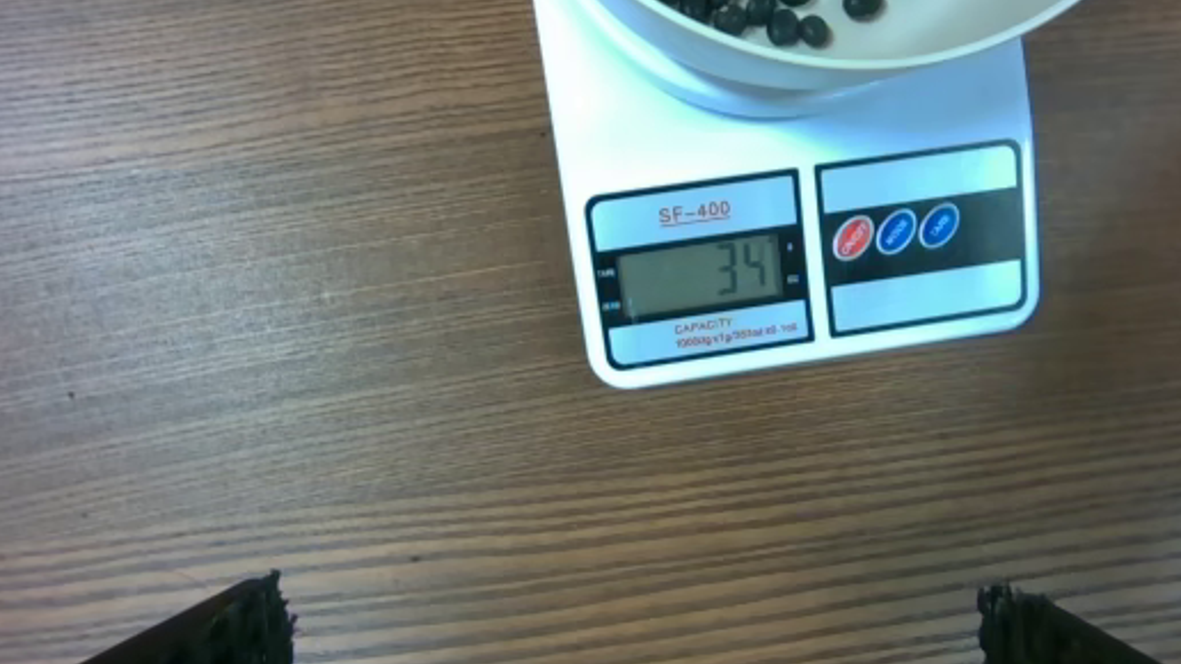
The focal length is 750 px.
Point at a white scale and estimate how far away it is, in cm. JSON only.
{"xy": [804, 223], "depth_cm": 23.6}
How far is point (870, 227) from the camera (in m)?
0.238
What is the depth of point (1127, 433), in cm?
26.9
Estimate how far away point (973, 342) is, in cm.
26.3
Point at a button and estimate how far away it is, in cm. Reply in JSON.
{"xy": [941, 220], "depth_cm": 23.9}
